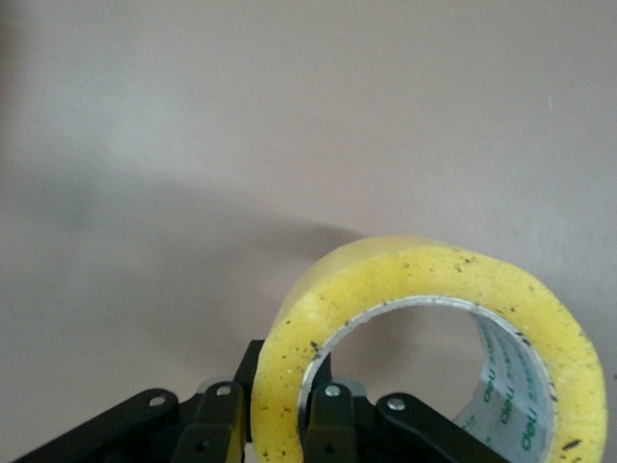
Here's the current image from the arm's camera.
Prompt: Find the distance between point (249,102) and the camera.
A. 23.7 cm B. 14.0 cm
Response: A

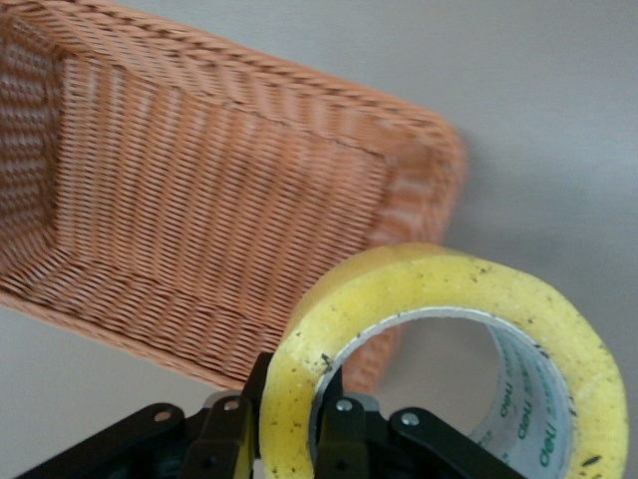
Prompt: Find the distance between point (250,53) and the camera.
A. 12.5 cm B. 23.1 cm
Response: B

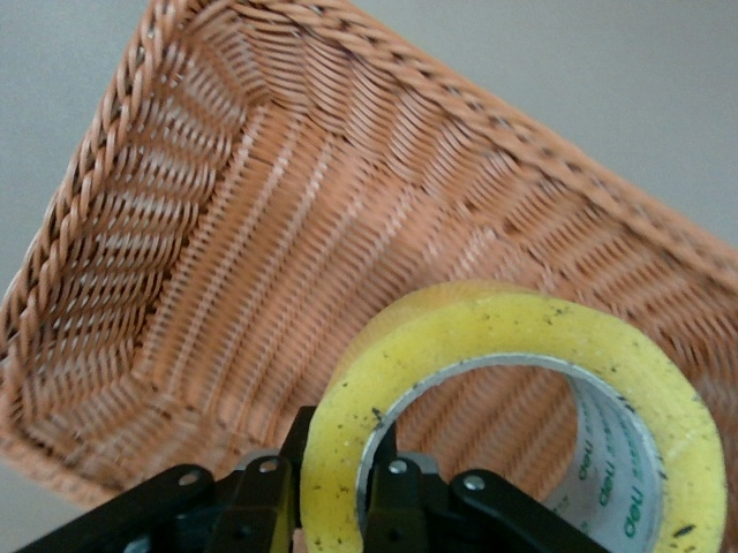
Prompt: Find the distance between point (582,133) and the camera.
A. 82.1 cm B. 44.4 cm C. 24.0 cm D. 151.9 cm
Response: C

